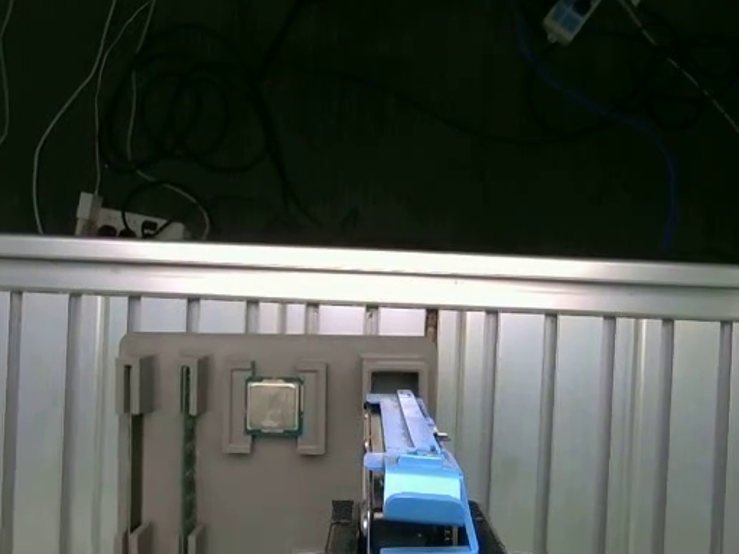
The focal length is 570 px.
> Do you think the spot at pixel (74, 68) or the grey tray near (277, 515) is closer to the camera?
the grey tray near (277, 515)
> Which is the more distant of the spot at pixel (116, 296) and the spot at pixel (539, 168)?
the spot at pixel (539, 168)
> dist the grey tray near (277, 515) to the spot at pixel (163, 329)?
about 0.14 meters
> What depth does the camera see the spot at pixel (163, 329) at?
about 0.38 meters
> What is the depth value of the spot at pixel (417, 71)?
about 1.24 meters
> What depth does the camera see the spot at pixel (576, 215) at?
about 1.23 meters
> What depth would a depth sensor at the camera report for the spot at pixel (325, 136)?
about 1.24 meters
